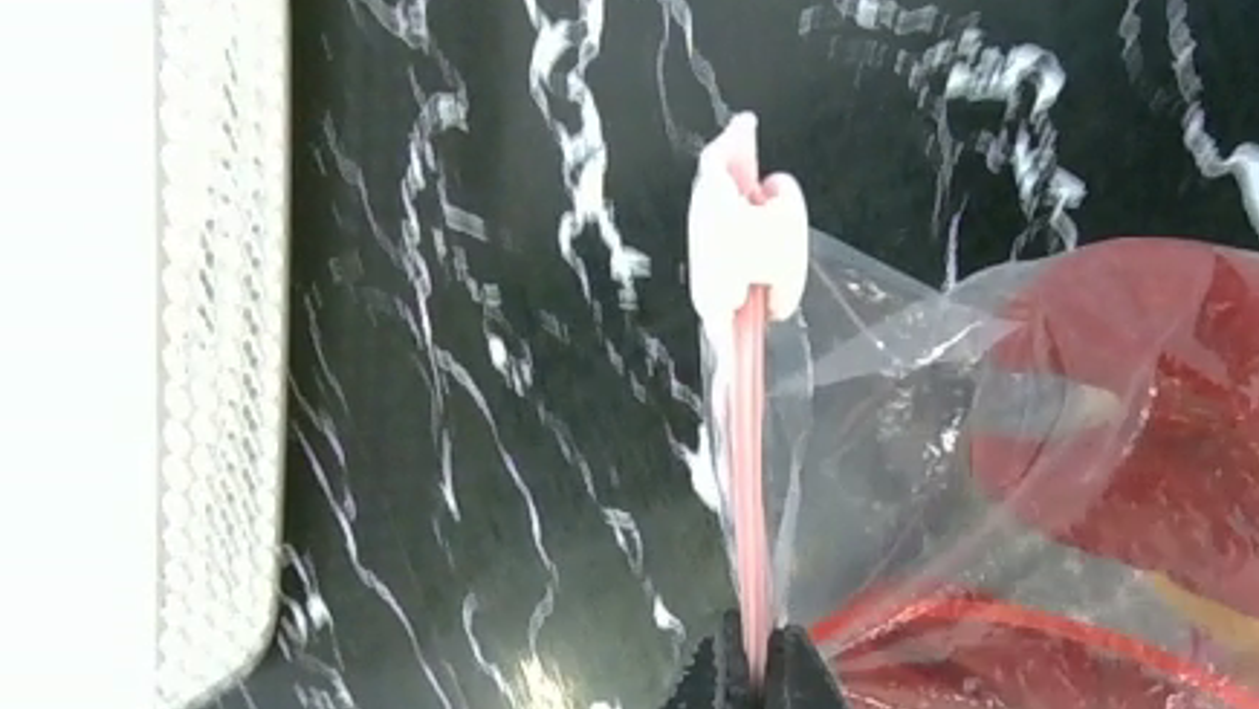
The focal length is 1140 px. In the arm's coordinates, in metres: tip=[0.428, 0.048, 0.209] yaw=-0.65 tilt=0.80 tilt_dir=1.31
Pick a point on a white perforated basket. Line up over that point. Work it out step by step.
White perforated basket: pixel (62, 125)
Where the gripper would land: (982, 496)
Gap right in the picture ~ -0.355 m
Gap up in the picture ~ 0.122 m
Picture right, in the arm's axes = (cos(yaw), sin(yaw)) = (cos(-0.65), sin(-0.65)) = (0.796, -0.605)
Picture up, in the arm's axes = (-sin(yaw), cos(yaw)) = (0.605, 0.796)
Move = gap right * picture right + gap up * picture up = -0.355 * (0.796, -0.605) + 0.122 * (0.605, 0.796) = (-0.209, 0.312) m
Goal = tip + move = (0.428, 0.048) + (-0.209, 0.312) = (0.219, 0.360) m
Length of the move = sqrt((-0.209)**2 + 0.312**2) = 0.376 m
Lined up already (within 0.02 m)? 0.376 >= 0.02, so no
